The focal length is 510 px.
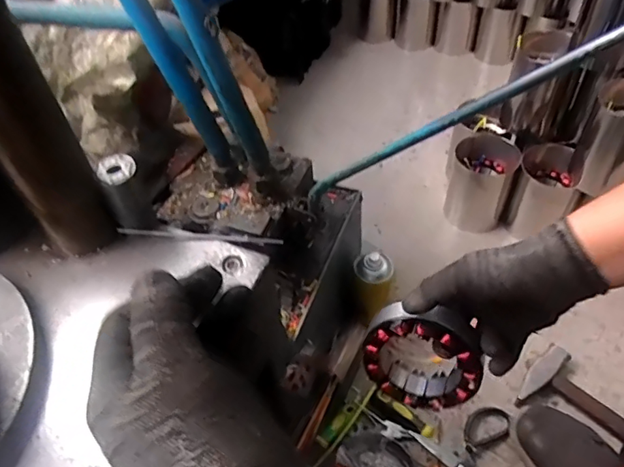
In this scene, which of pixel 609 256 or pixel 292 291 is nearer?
pixel 609 256

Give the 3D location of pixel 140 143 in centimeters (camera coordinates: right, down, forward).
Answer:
(-23.2, -12.1, 68.6)

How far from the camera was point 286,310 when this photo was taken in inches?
25.31

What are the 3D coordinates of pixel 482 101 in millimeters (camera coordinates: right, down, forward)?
(137, -106, 407)

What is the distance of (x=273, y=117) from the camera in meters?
1.34

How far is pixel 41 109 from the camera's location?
0.40 m

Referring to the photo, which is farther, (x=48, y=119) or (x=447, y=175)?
(x=447, y=175)

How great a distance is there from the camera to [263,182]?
0.63 metres

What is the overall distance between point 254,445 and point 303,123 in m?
1.21

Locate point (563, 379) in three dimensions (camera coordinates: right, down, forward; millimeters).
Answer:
(402, 233, 812)

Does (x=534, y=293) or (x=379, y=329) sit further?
(x=379, y=329)

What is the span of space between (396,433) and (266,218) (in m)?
0.41

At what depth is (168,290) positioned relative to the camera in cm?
22.8

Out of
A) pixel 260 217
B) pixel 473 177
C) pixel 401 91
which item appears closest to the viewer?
pixel 260 217

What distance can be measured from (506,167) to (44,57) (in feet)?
2.72

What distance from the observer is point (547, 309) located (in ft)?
1.38

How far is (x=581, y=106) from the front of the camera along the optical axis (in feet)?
3.35

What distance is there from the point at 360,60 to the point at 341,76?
9.7 centimetres

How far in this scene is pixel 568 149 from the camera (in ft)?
3.16

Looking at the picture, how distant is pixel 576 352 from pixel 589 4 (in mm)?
593

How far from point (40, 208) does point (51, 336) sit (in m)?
0.11

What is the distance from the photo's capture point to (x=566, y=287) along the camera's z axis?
0.40 meters

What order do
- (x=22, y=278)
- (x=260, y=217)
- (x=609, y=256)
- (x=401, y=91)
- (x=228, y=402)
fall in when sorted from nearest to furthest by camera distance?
(x=228, y=402)
(x=609, y=256)
(x=22, y=278)
(x=260, y=217)
(x=401, y=91)
